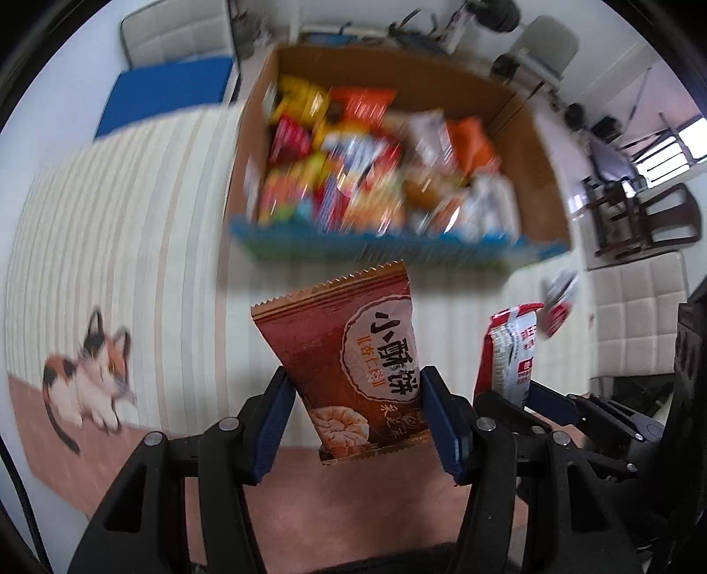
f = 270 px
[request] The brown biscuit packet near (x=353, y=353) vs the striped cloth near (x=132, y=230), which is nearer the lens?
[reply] brown biscuit packet
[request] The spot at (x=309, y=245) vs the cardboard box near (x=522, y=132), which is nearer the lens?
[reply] spot at (x=309, y=245)
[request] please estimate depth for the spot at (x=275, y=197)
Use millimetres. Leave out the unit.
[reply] 235
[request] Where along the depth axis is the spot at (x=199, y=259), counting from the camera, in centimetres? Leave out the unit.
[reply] 25.4
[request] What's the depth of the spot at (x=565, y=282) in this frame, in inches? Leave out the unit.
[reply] 12.5
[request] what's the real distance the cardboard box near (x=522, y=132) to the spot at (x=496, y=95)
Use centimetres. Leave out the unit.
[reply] 6.0
